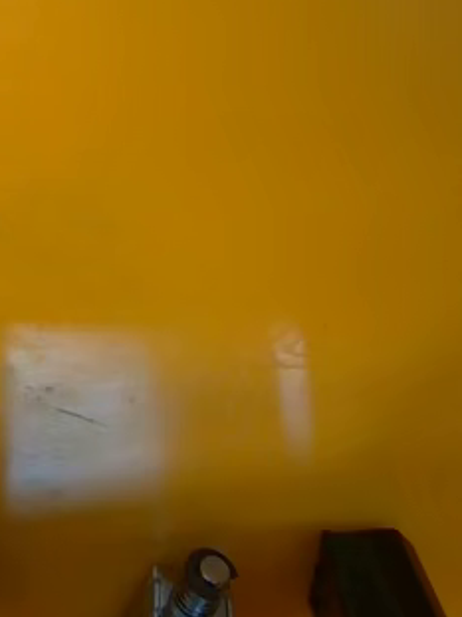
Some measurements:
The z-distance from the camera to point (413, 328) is 8.2 centimetres.
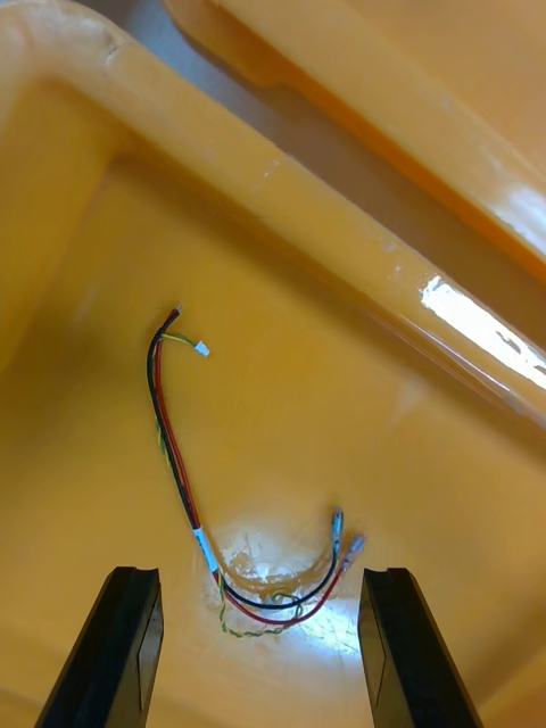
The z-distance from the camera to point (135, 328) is 17.9 centimetres.
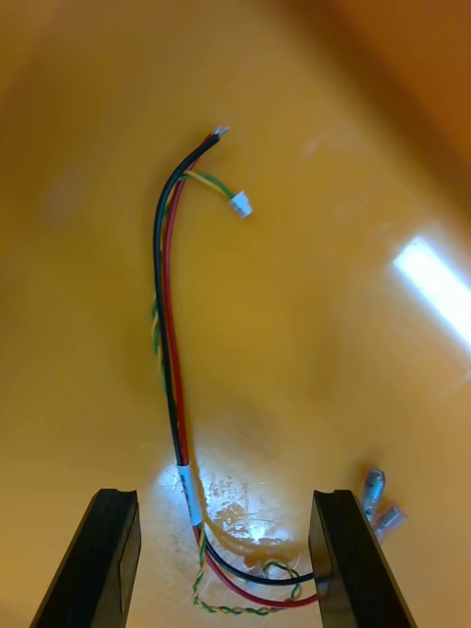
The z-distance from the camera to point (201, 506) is 13.9 centimetres.
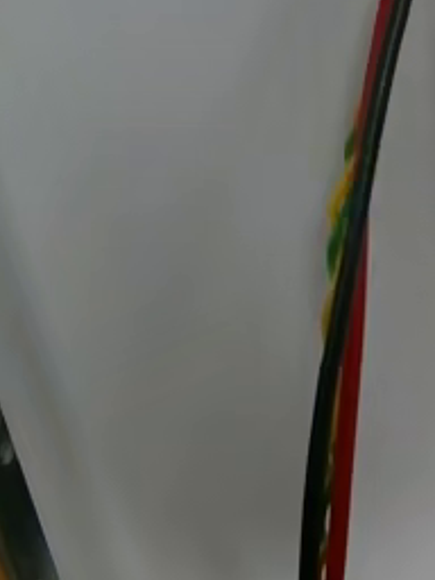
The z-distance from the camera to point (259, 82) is 10.1 centimetres.
